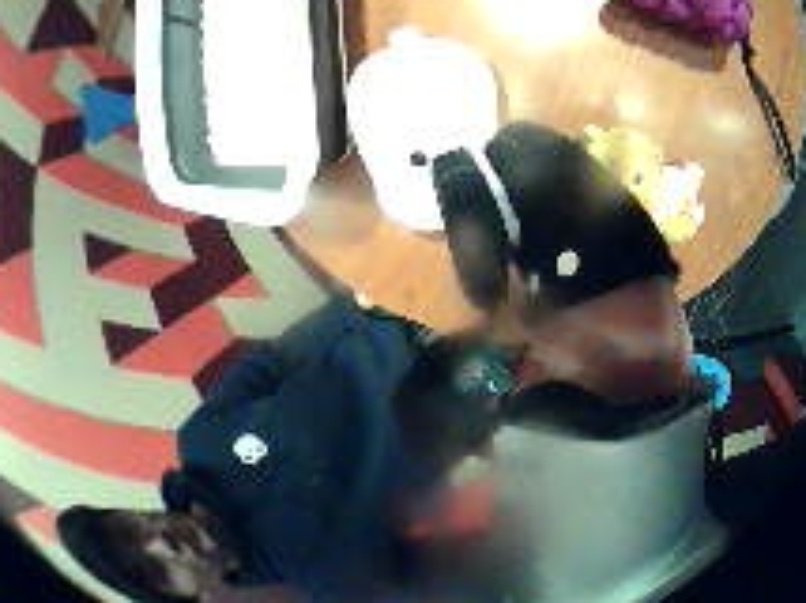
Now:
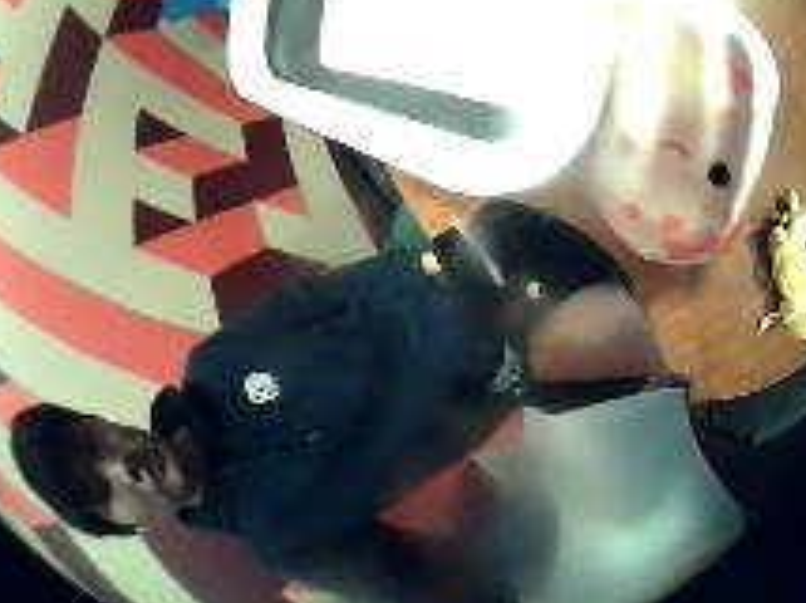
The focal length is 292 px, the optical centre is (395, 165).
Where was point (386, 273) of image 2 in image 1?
[331, 319]
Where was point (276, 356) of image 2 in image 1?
[255, 417]
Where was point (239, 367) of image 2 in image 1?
[225, 436]
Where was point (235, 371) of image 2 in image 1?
[223, 440]
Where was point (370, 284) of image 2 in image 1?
[320, 332]
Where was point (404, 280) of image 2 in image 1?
[348, 320]
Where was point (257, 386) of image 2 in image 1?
[246, 447]
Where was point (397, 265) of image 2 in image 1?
[340, 310]
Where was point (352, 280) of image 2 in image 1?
[305, 335]
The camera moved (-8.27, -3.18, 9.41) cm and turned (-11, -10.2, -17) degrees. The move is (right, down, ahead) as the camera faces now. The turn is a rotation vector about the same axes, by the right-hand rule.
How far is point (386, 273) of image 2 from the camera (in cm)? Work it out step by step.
In image 1: (331, 319)
Lens distortion: too large to triangulate
Estimated depth ≈ 55.9 cm
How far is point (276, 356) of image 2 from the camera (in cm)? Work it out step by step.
In image 1: (255, 417)
Lens distortion: too large to triangulate
Estimated depth ≈ 37.1 cm
